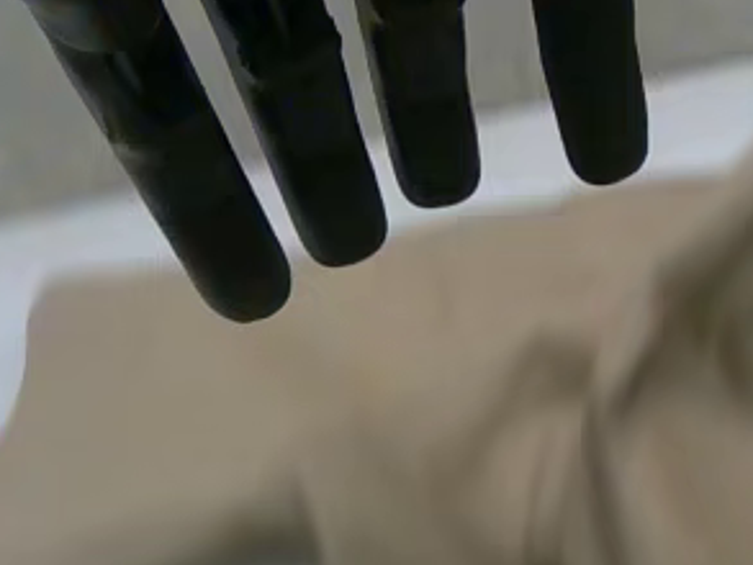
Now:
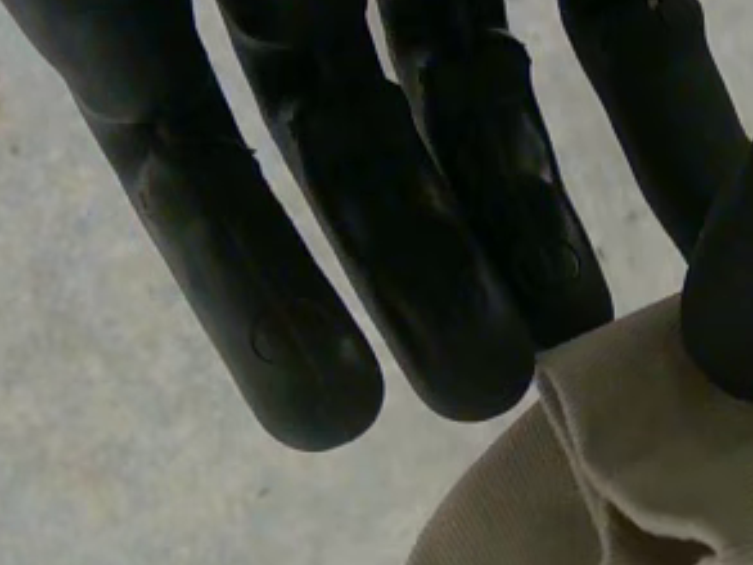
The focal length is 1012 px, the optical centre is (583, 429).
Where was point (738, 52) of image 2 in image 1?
out of view
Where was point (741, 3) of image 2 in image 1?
out of view
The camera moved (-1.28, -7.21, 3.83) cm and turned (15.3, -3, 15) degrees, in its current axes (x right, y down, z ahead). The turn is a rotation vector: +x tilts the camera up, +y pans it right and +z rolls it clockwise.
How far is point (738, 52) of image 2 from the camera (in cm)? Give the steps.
Match in image 1: out of view, so can't triangulate
Estimated depth ≈ 80.8 cm
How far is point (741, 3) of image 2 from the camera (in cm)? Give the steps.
Match in image 1: out of view, so can't triangulate
Estimated depth ≈ 80.2 cm
